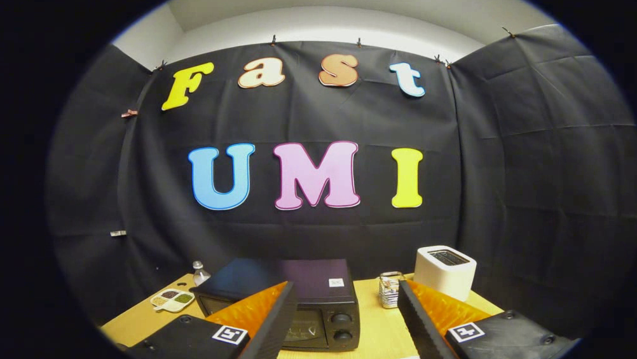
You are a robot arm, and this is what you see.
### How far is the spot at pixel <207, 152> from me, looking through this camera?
roughly 828 mm

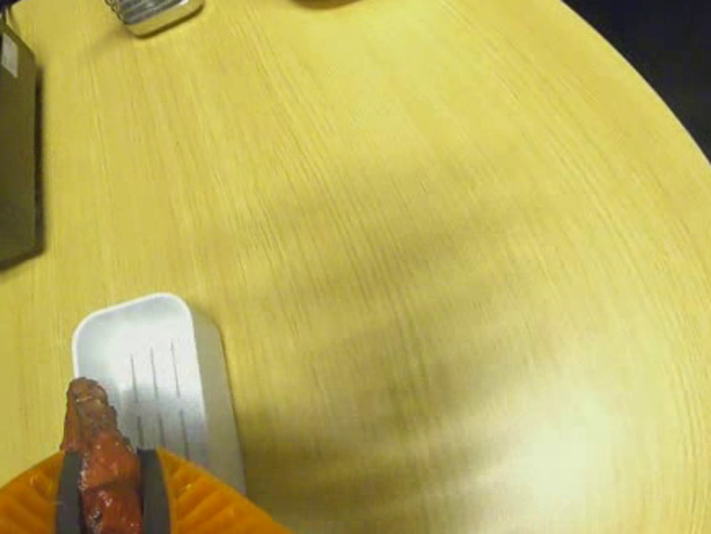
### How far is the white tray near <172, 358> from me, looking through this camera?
roughly 261 mm

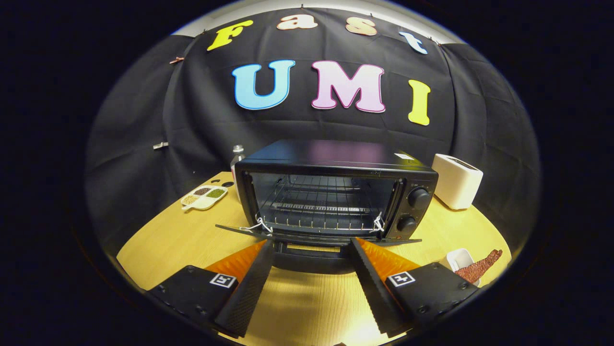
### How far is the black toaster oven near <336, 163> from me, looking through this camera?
roughly 213 mm

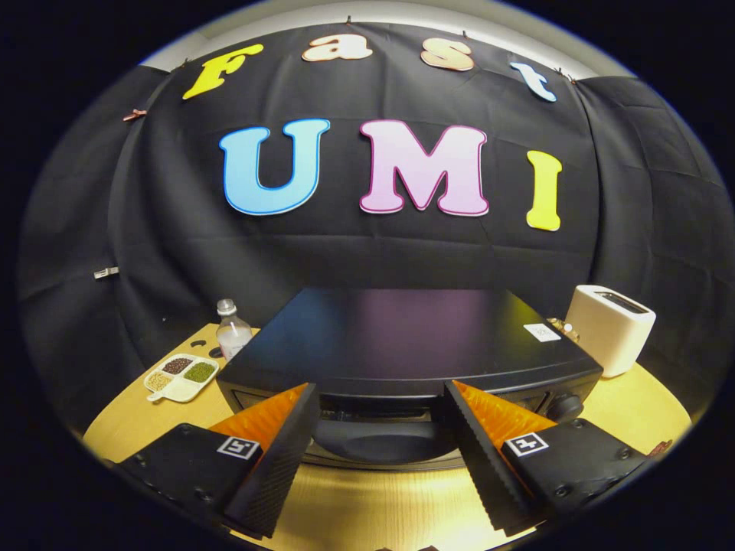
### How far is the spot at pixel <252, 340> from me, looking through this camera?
roughly 209 mm

